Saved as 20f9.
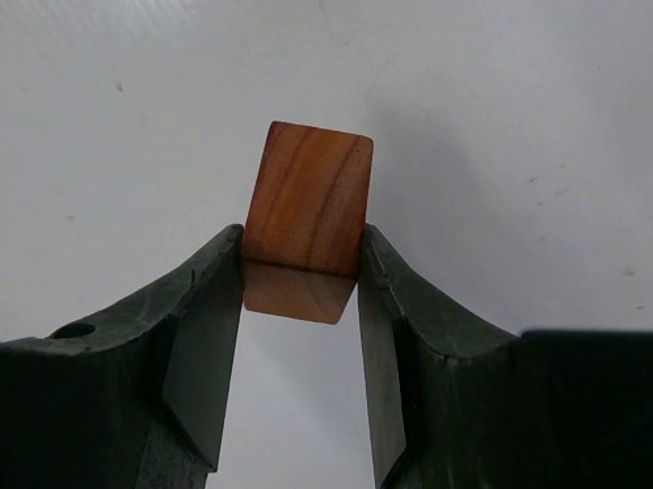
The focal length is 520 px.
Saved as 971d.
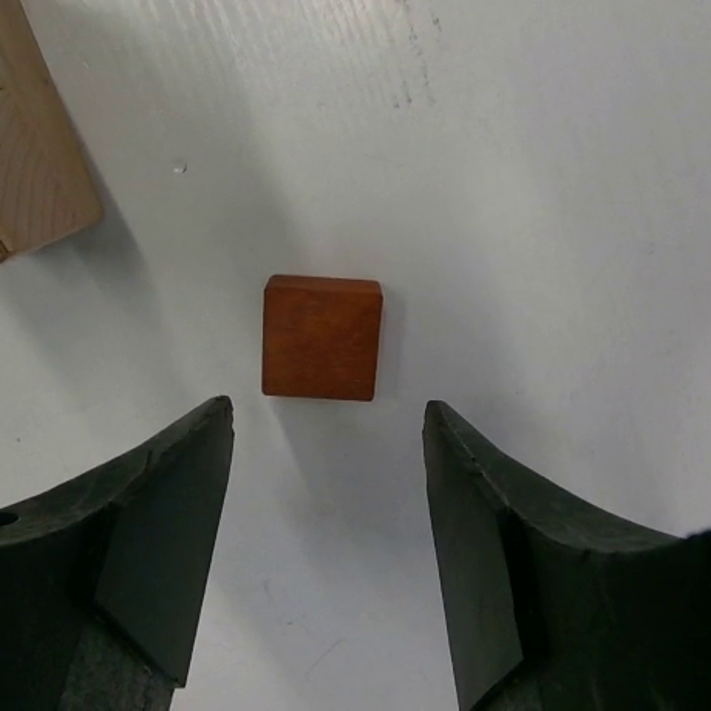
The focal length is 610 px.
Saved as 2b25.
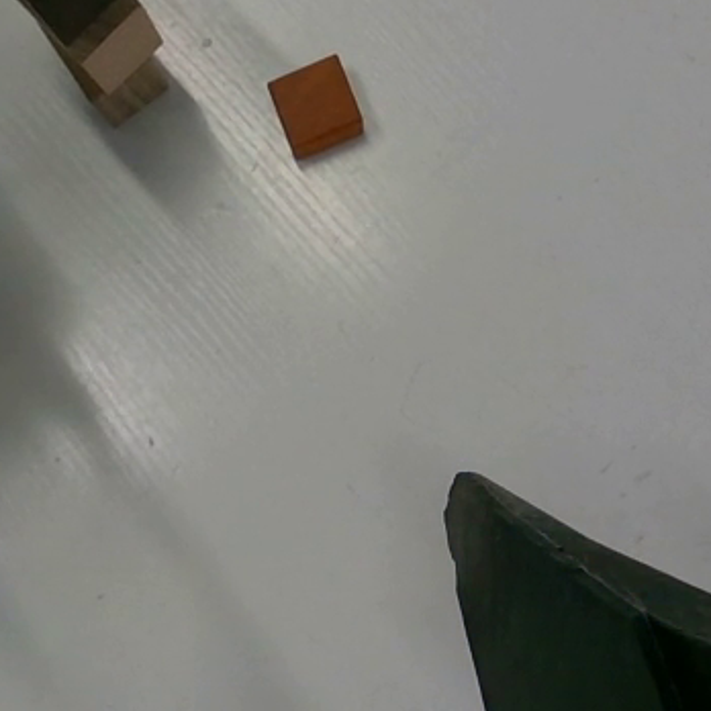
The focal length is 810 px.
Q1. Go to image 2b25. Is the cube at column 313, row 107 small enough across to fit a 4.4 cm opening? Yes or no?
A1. yes

